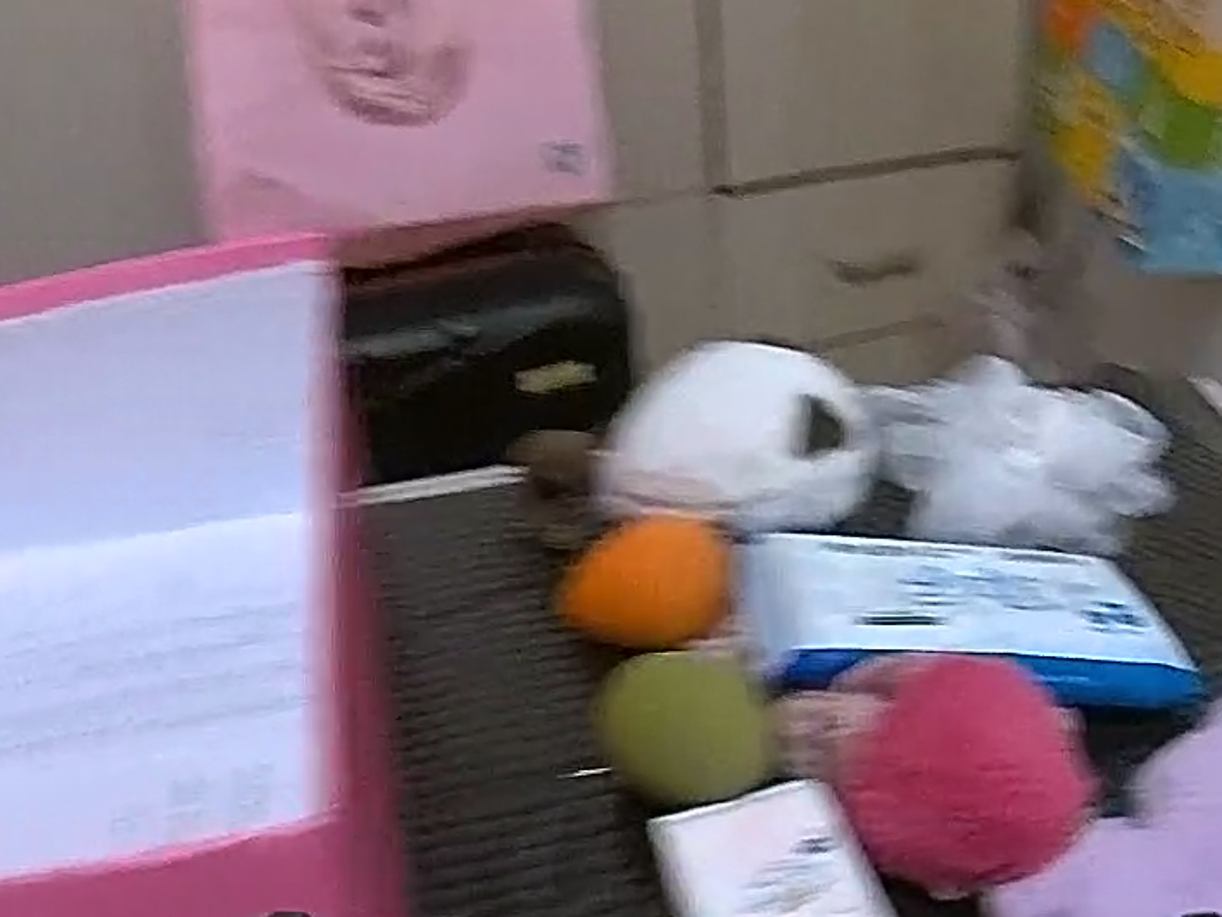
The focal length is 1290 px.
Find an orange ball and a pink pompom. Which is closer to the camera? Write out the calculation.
Orange ball: pixel (644, 579), depth ≈ 37.9 cm
Pink pompom: pixel (957, 777), depth ≈ 29.5 cm
Comparison: 29.5 < 37.9
Answer: pink pompom
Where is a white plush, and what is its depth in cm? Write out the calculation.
Location: (744, 429)
Opposite edges: (615, 421), (879, 456)
Span in pixels = sqrt((879 - 615)^2 + (456 - 421)^2) = 266 px
Actual span ≈ 8.5 cm
Depth = focal length * actual span / span in pixels = 1290 * 8.5 / 266 = 41.2 cm
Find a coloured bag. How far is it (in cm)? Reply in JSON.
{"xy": [1184, 95], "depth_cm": 82.7}
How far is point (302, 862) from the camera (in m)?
0.192
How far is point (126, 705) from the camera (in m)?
0.373
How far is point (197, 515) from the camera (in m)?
0.447
